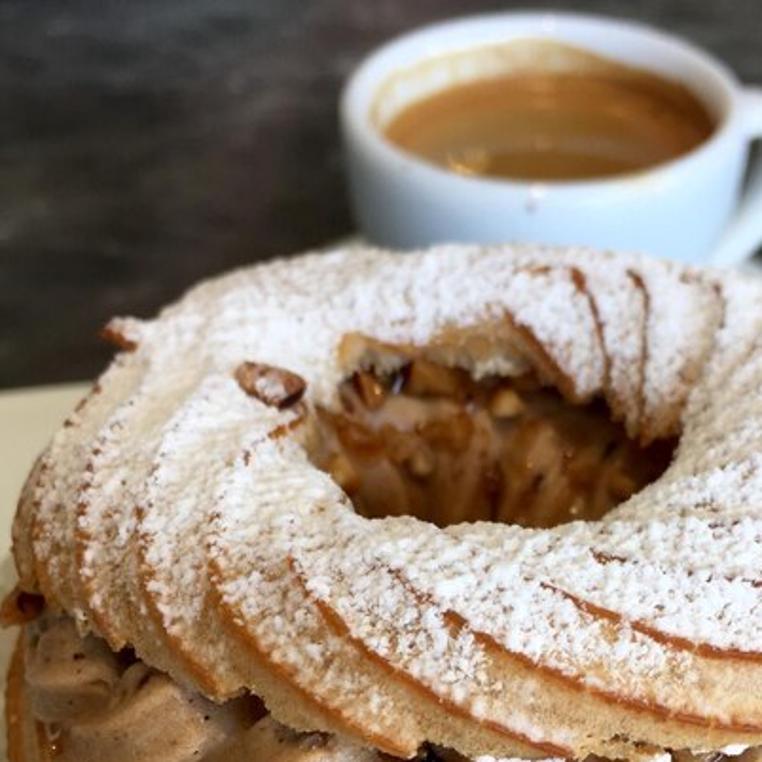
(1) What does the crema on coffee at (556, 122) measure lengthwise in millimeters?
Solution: 55
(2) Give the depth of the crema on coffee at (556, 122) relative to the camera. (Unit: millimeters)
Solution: 336
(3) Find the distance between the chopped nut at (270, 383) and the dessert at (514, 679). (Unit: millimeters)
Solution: 53
